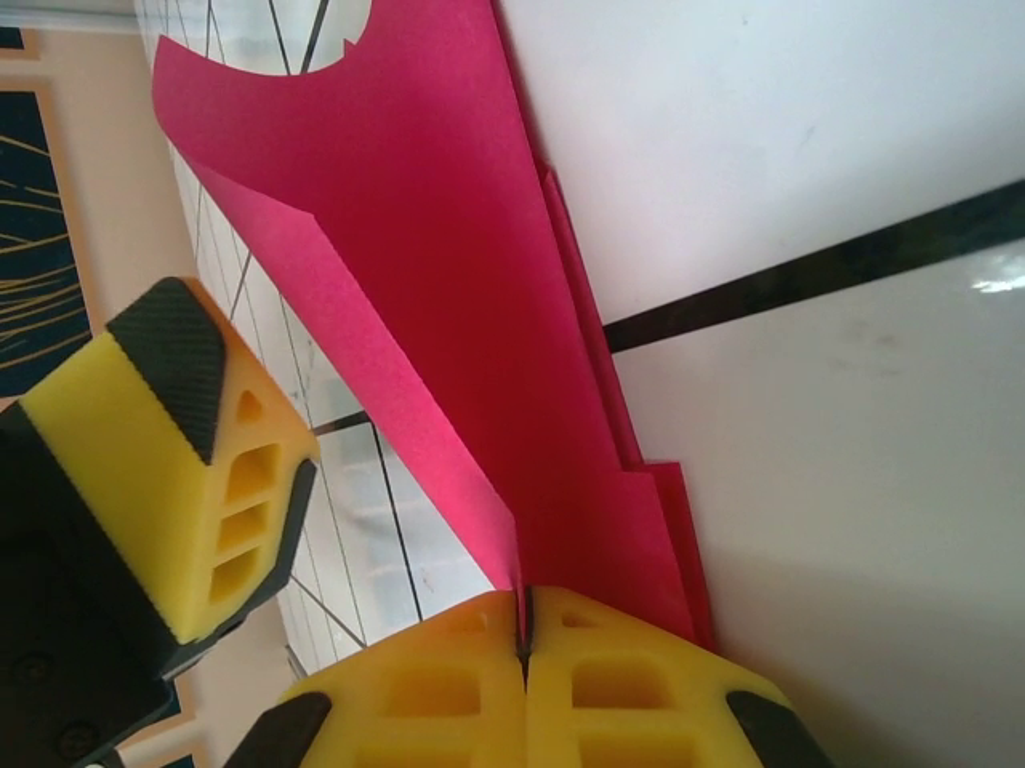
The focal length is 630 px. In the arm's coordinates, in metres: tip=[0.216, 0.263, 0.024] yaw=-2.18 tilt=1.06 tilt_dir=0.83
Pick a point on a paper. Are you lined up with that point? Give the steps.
Paper: pixel (465, 320)
Spot straight below the gripper: (605, 592)
Offset right in the image ≈ -0.023 m
Offset up in the image ≈ 0.041 m
Image right, in the arm's axes = (cos(yaw), sin(yaw)) = (cos(-2.18), sin(-2.18)) = (-0.572, -0.820)
Image up, in the arm's axes = (-sin(yaw), cos(yaw)) = (0.820, -0.572)
Move = offset right · image right + offset up · image up = -0.023 · (-0.572, -0.820) + 0.041 · (0.820, -0.572) = (0.047, -0.005) m
New position = tip + move = (0.216, 0.263) + (0.047, -0.005) = (0.263, 0.258) m
Length of the move = √(0.047² + (-0.005)²) = 0.047 m
Lined up (within 0.02 m)? 0.047 ≥ 0.02, so no
